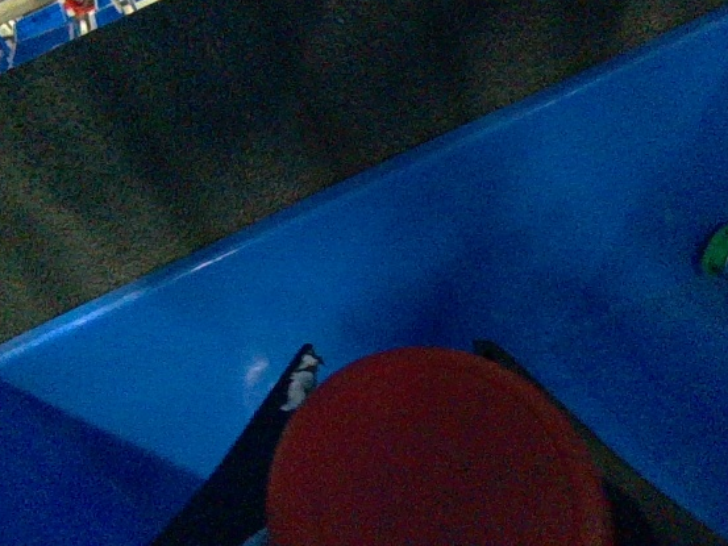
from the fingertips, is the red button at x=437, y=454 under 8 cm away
yes
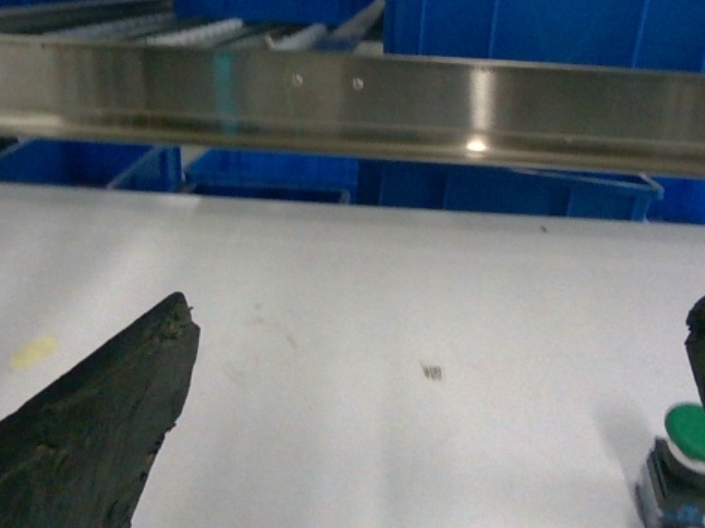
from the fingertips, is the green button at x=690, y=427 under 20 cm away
no
